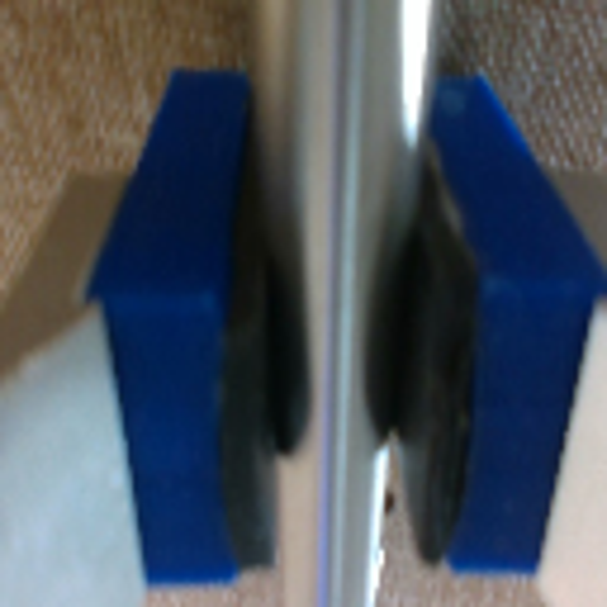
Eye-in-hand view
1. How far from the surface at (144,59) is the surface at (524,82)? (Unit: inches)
About 4.5 inches.
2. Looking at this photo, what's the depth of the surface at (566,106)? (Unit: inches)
About 6.9 inches.
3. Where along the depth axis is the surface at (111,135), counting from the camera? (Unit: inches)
About 7.7 inches.
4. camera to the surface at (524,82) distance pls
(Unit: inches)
About 6.9 inches.
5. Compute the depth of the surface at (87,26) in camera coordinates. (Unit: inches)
About 7.0 inches.
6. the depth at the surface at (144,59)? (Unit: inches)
About 7.1 inches.
